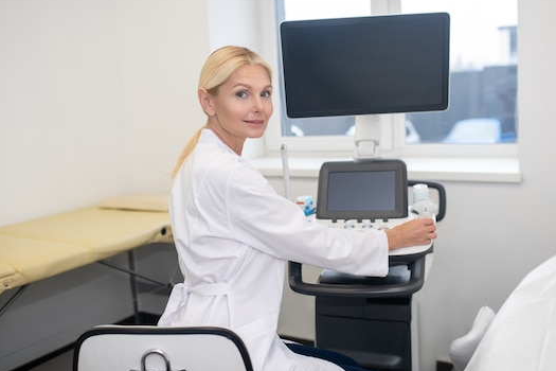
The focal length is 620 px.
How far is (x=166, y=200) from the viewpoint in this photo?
2652mm

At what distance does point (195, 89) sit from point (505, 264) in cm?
151

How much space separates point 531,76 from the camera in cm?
207

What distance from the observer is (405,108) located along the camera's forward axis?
187 cm

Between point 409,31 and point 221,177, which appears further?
point 409,31

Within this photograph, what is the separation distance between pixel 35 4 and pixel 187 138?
85cm

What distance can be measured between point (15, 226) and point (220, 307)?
1.43 meters

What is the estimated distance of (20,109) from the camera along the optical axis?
2568mm

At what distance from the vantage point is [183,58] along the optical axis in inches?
109

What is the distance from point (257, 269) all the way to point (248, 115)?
0.37 meters

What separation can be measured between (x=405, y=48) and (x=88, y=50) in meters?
1.61

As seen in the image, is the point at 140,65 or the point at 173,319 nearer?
the point at 173,319

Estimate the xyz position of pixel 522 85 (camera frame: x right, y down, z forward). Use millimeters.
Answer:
(841, -344, 2091)

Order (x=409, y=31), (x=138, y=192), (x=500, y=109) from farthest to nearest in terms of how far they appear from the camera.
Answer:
(x=138, y=192), (x=500, y=109), (x=409, y=31)

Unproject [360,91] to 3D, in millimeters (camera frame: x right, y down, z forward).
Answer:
(254, -288, 1885)

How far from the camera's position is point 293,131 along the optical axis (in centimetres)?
305

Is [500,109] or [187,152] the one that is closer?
[187,152]

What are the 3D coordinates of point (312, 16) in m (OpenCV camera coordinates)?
(0.16, -0.80, 2.89)

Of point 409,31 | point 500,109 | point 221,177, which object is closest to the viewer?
point 221,177

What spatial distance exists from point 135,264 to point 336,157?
1.14 m

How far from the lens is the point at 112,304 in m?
3.05

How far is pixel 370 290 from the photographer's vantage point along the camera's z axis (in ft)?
5.01

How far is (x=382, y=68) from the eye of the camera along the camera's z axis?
1.86 m
